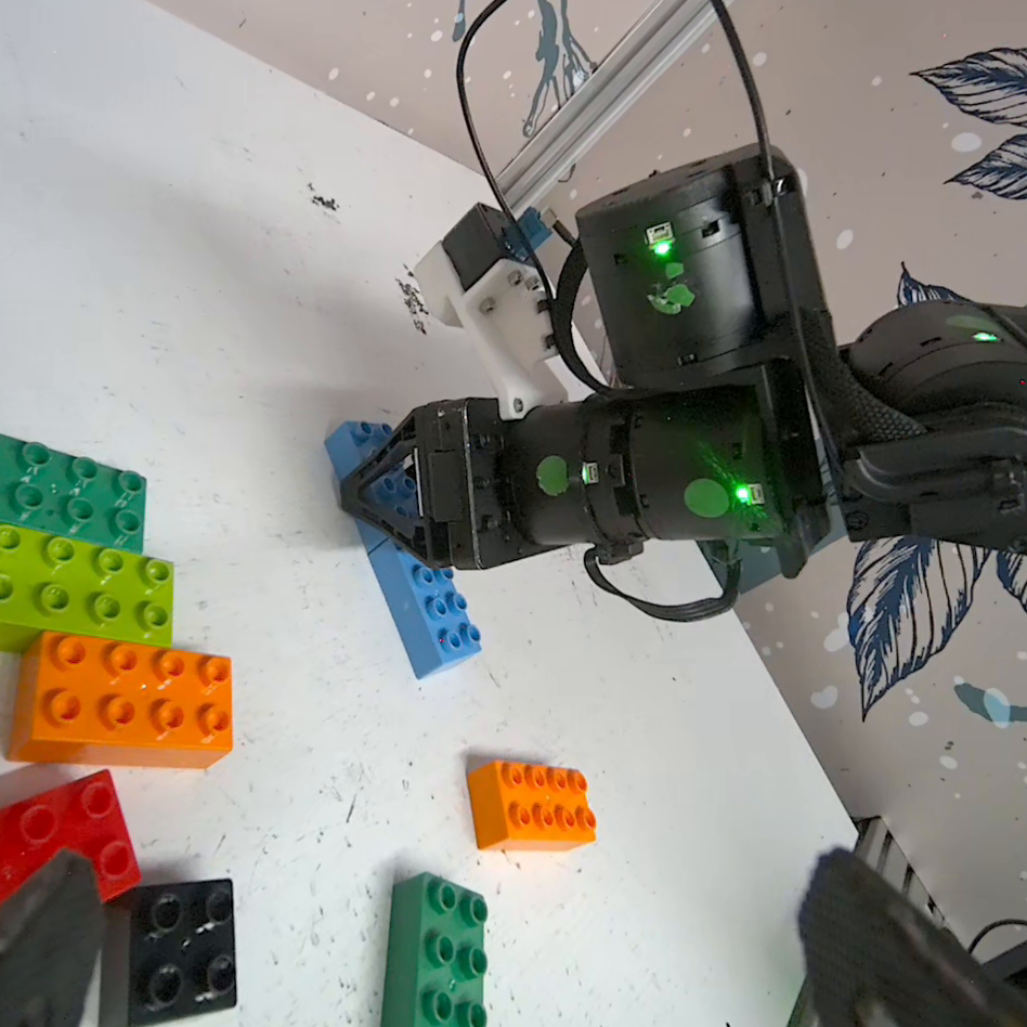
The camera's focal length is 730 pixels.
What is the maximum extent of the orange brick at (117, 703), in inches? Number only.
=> 2.6
